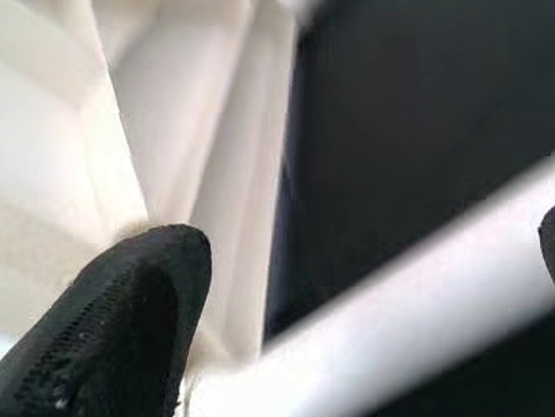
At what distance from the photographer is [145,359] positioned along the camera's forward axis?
0.252ft

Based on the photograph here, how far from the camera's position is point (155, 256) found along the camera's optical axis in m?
0.083

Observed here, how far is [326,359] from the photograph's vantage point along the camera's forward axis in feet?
0.590

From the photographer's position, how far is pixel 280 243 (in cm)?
31.4

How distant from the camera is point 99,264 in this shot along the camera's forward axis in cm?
8.1

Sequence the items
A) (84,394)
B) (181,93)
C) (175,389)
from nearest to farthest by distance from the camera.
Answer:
(84,394) < (175,389) < (181,93)

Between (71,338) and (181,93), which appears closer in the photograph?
(71,338)

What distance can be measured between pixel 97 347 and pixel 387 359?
0.392ft

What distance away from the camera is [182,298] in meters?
0.090

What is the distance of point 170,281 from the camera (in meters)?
0.085

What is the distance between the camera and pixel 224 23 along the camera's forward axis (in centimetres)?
44.0

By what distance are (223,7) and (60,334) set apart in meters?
0.426

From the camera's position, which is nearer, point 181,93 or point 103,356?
point 103,356

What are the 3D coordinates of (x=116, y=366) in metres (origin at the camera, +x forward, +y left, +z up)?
(0.069, 0.019, -0.019)

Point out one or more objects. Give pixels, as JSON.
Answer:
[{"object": "tabletop", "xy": [456, 83]}]

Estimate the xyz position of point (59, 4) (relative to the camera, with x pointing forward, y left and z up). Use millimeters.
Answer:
(313, 121, 114)

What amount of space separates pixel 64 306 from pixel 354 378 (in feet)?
0.397
